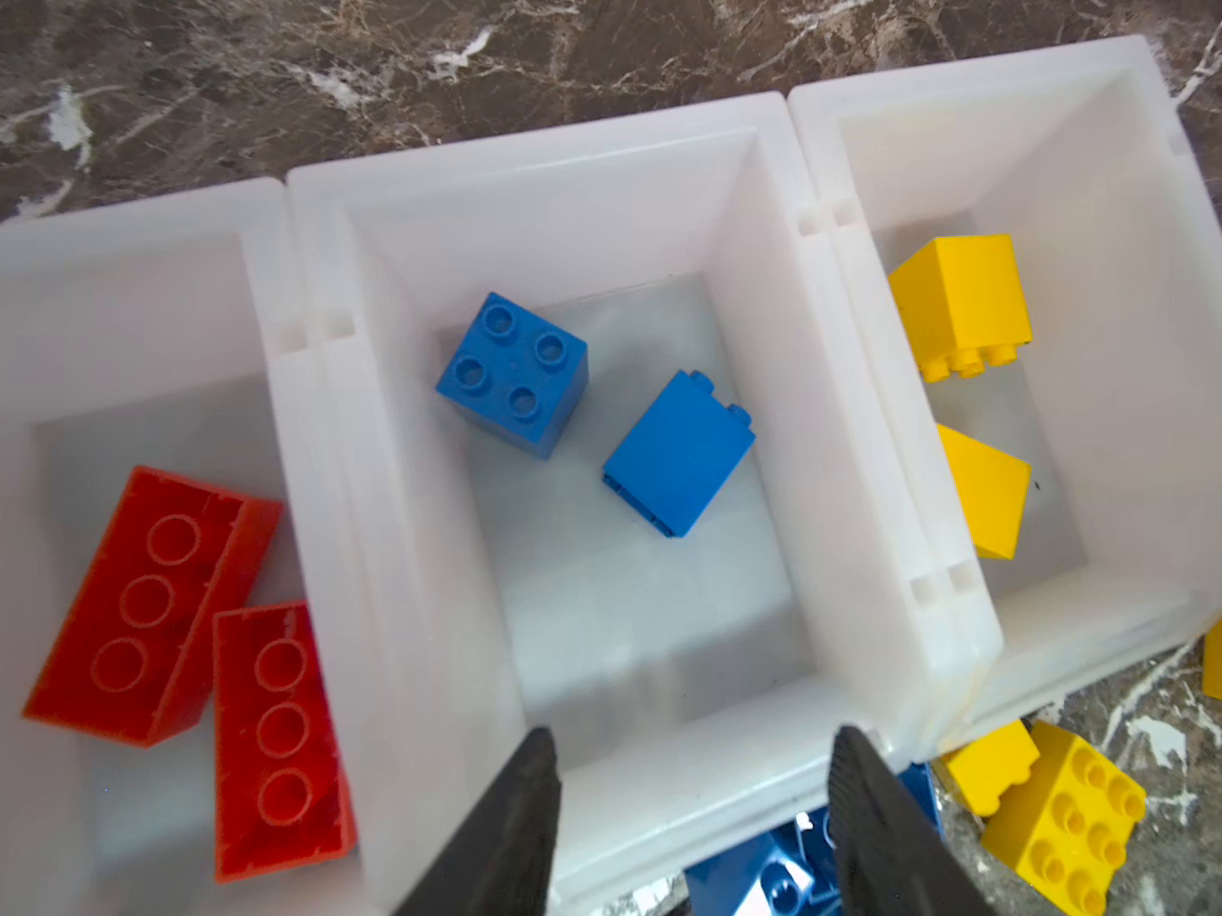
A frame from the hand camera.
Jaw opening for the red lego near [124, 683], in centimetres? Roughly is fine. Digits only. 4
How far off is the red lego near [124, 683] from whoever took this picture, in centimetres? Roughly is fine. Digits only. 15
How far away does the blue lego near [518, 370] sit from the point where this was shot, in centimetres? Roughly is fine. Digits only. 16
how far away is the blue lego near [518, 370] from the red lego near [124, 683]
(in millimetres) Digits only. 131
